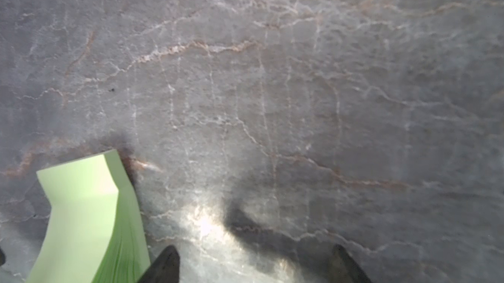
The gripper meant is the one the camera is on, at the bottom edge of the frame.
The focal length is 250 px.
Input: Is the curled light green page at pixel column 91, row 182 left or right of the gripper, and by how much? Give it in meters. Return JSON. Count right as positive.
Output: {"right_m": -0.081}
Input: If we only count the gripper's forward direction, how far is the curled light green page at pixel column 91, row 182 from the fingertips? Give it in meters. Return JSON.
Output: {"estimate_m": 0.037}
